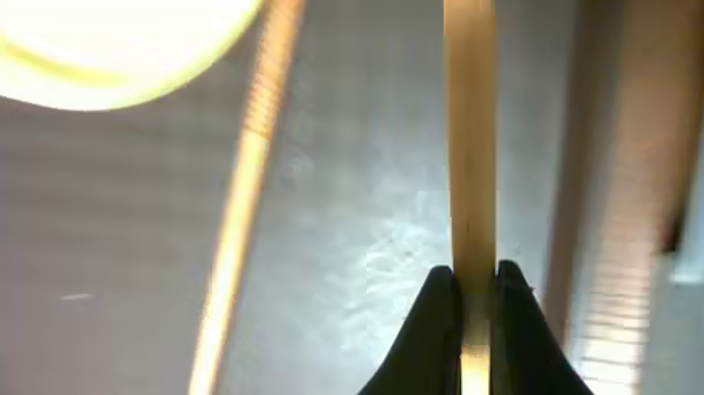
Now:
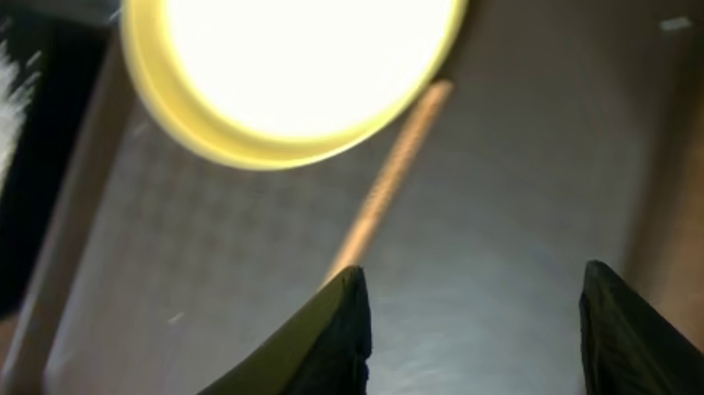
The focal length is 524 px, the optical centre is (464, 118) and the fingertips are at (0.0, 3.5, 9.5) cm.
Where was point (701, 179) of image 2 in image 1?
[643, 7]
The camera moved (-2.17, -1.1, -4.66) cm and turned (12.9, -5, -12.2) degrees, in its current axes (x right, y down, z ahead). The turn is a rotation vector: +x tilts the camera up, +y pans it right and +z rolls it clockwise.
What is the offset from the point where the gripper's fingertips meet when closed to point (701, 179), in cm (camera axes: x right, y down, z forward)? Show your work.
Same point in image 1: (643, 7)
Lens distortion: small
With the camera's turn undone = (643, 7) rotated by (-12.9, 5, 12.2) degrees = (700, 170)
Disparity in y = 170 - 179 = -9 px, too small to triangulate
Depth ~ 22.4 cm
Right of the camera = (x - centre x) * depth / focal length = (701 - 464) * 22.4 / 524 = 10.1 cm
Down from the camera = (y - centre y) * depth / focal length = (179 - 118) * 22.4 / 524 = 2.6 cm
From the fingertips = (right, down, depth) - fingertips = (10.1, 2.6, 22.4) - (0.0, 3.5, 9.5) = (10.1, -0.9, 12.9) cm
If I closed now, would that point be between the fingertips? no
